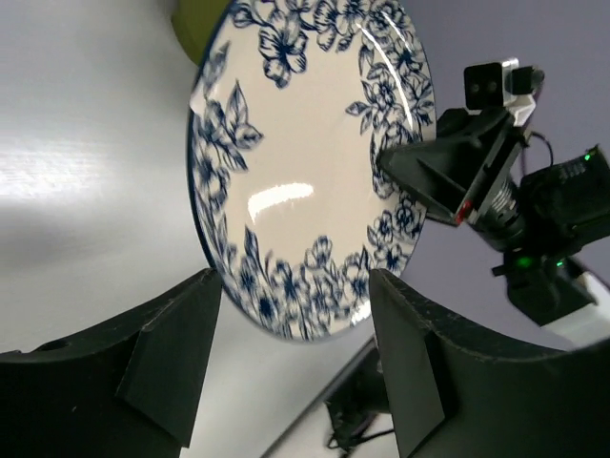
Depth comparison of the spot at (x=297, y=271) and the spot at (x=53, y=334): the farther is the spot at (x=53, y=334).
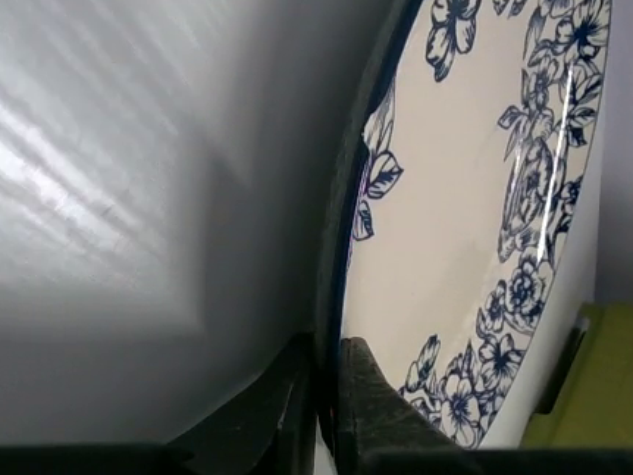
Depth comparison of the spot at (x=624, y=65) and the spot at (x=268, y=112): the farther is the spot at (x=624, y=65).
